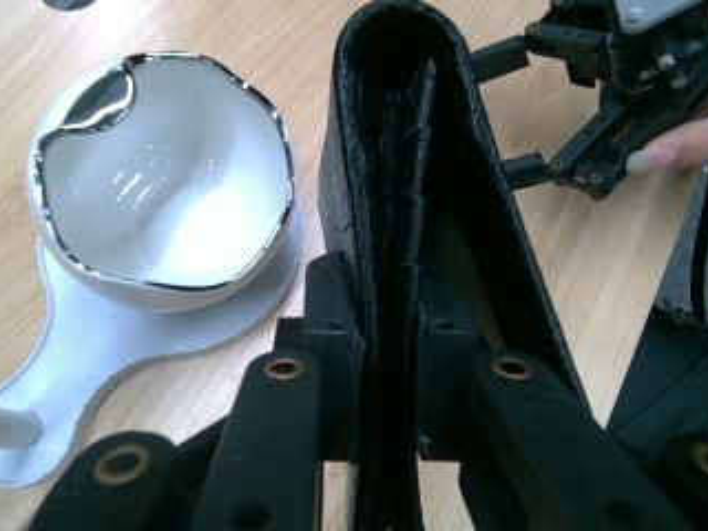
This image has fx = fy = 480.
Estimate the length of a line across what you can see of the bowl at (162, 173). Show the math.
Actual size ~ 12.6 cm
Opposite edges: (27, 182), (293, 182)
Apparent size = 293 - 27 = 266 px
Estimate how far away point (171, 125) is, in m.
0.277
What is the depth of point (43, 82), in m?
0.361
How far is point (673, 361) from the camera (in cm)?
39.0
